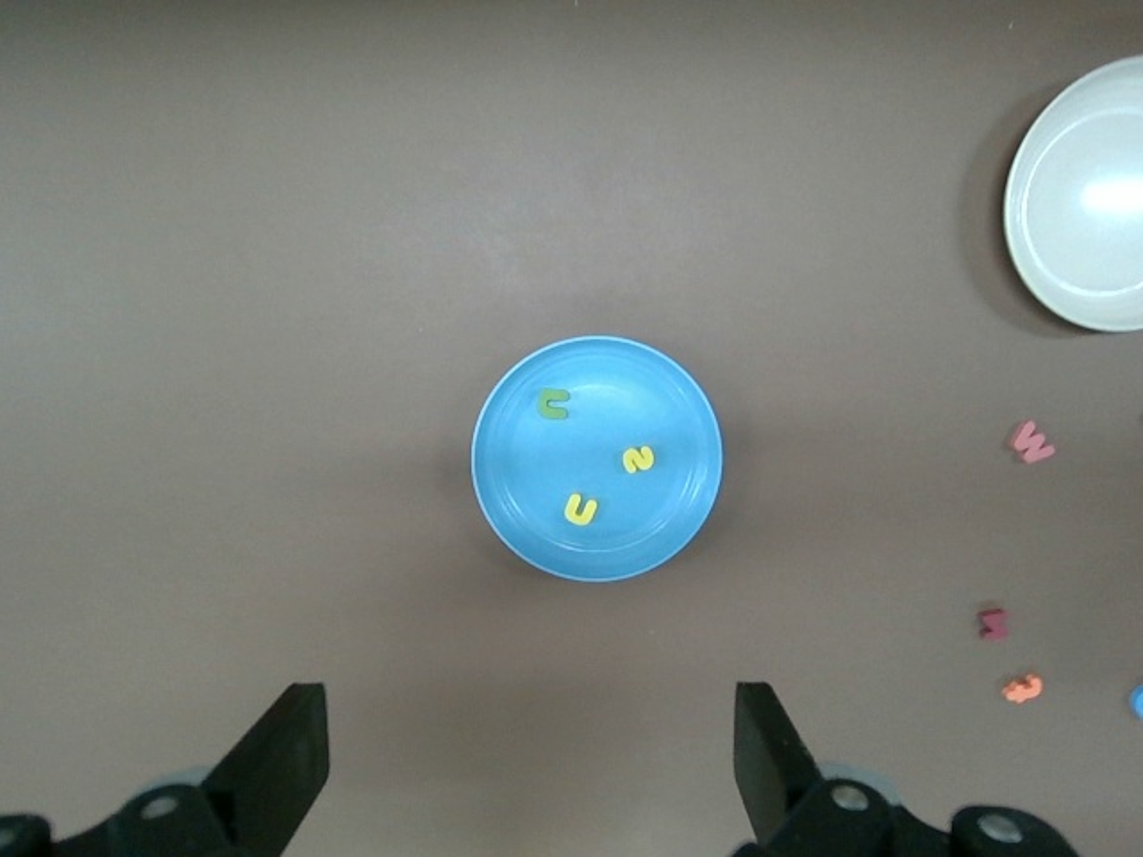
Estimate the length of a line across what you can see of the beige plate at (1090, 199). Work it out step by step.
True size: about 17.6 cm
Edges: (1072, 83), (1072, 324)
Apparent size = 324 - 83 = 241 px
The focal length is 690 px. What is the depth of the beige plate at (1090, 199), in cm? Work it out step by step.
Distance from the camera = focal length * true size / apparent size = 690 * 17.6 / 241 = 50.4 cm
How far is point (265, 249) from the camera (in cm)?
54.0
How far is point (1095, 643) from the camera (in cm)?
60.0
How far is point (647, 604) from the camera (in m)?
0.590
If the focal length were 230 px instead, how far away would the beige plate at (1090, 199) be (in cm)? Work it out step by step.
Distance from the camera = focal length * true size / apparent size = 230 * 17.6 / 241 = 16.8 cm
